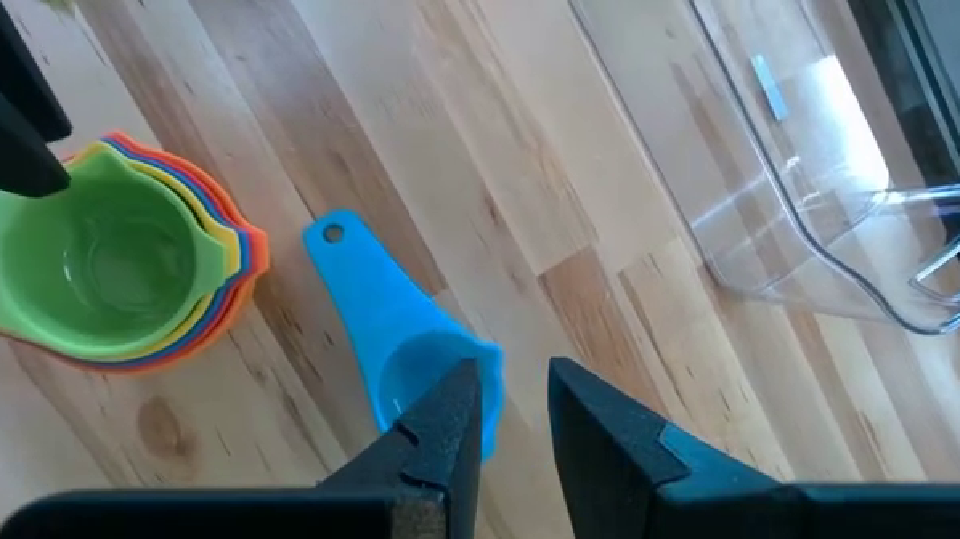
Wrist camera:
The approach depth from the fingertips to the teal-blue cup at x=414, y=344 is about 12.5 centimeters.
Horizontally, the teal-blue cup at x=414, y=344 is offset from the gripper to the left.
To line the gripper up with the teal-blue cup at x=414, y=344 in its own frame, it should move 3.8 centimeters left and 5.4 centimeters down.
